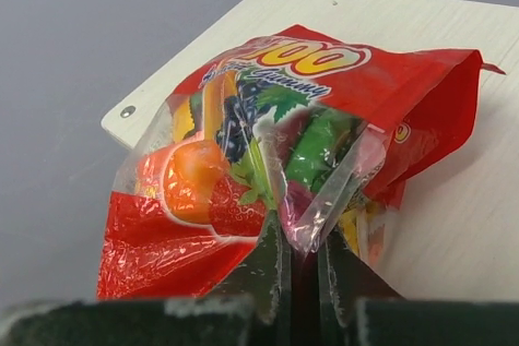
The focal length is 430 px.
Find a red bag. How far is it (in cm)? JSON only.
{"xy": [297, 120], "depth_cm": 13.2}
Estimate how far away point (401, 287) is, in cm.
8.1
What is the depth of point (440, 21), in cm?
26.2
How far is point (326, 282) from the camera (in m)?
0.09
